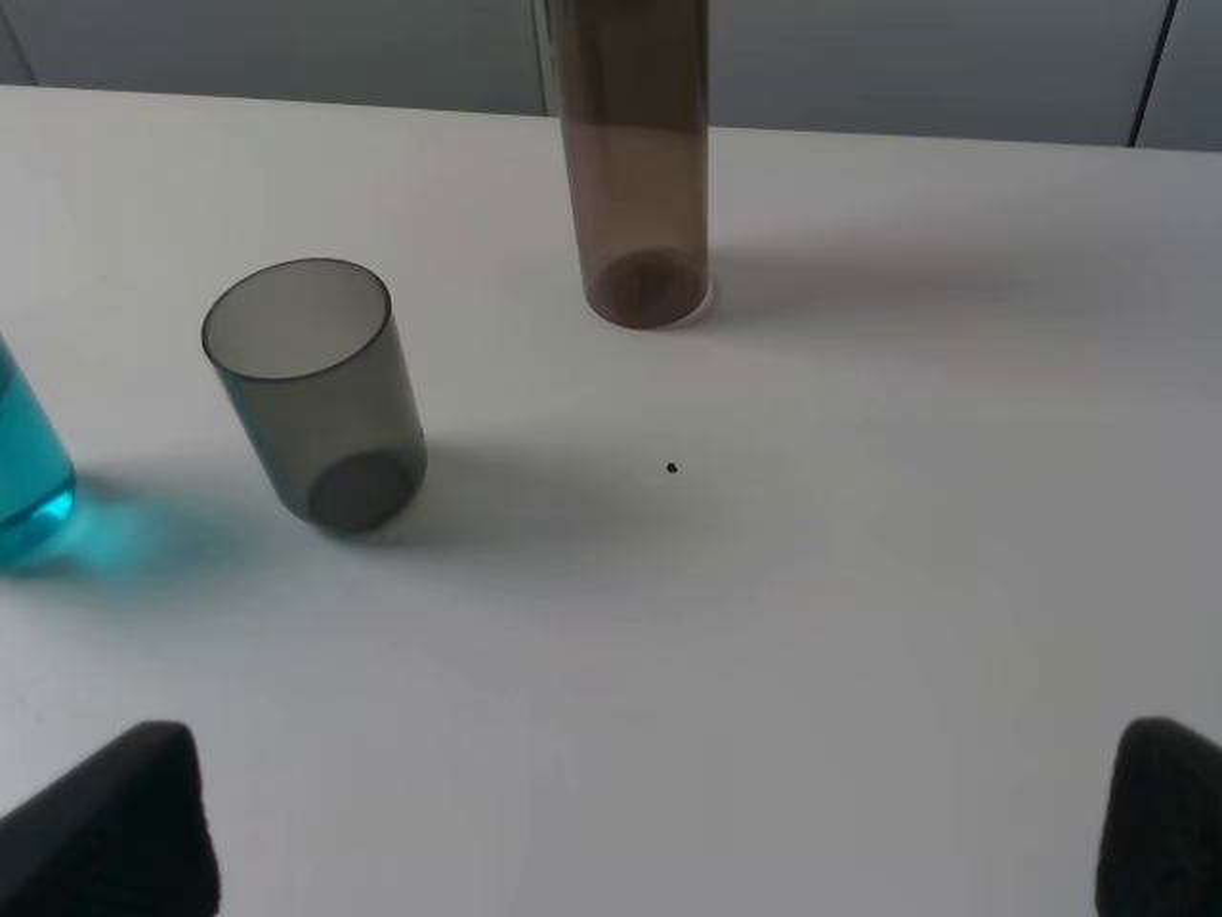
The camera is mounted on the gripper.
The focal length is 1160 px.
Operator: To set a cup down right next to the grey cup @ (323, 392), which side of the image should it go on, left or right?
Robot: Left
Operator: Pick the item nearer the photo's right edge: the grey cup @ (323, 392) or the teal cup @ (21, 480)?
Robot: The grey cup
